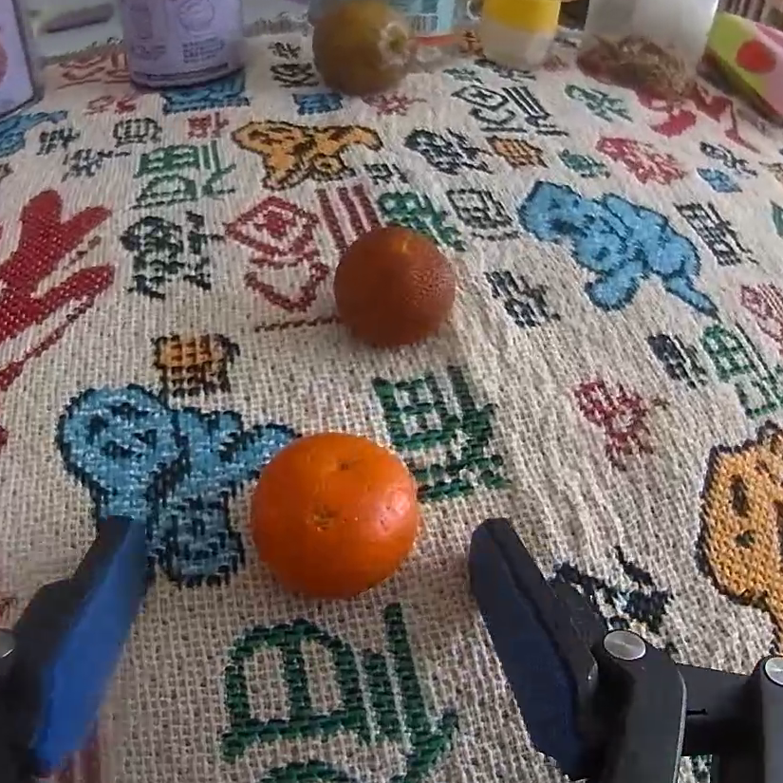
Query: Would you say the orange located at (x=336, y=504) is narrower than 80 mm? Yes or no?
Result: Yes
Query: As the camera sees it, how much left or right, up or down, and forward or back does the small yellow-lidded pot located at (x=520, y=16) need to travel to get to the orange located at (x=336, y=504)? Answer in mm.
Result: 116 mm to the left; 226 mm down; 165 mm back
